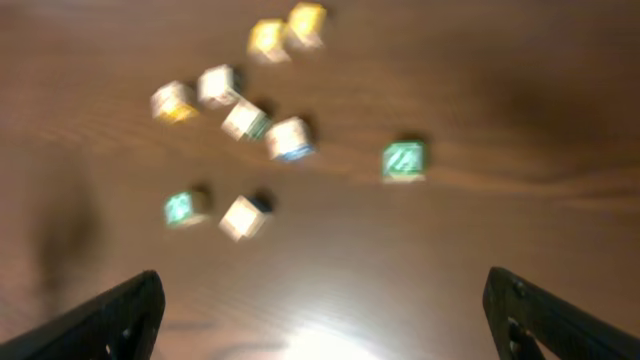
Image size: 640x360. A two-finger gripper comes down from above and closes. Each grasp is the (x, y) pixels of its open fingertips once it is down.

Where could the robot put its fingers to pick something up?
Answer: [[277, 72], [284, 21]]

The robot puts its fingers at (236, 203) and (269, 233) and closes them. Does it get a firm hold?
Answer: Yes

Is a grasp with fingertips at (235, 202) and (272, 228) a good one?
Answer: Yes

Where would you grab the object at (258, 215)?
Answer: [[221, 215], [282, 214]]

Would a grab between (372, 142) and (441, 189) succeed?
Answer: Yes

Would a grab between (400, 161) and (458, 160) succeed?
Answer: No

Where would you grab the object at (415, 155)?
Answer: [[377, 165], [434, 163]]

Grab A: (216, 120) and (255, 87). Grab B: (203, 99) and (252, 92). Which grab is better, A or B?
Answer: B

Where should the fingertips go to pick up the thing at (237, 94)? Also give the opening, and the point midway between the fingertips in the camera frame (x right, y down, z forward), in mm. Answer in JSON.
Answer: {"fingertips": [[211, 111], [242, 66]], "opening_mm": 66, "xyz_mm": [-109, -109, 393]}

